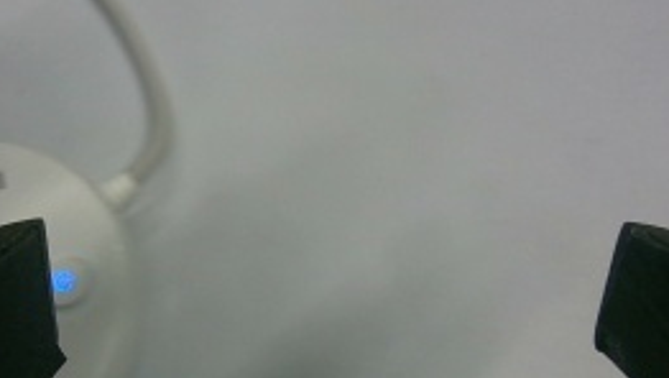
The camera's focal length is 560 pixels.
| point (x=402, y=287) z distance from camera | 20.2 centimetres. |
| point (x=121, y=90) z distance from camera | 22.8 centimetres. |
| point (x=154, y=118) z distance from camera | 22.3 centimetres. |
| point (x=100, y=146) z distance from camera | 21.3 centimetres. |
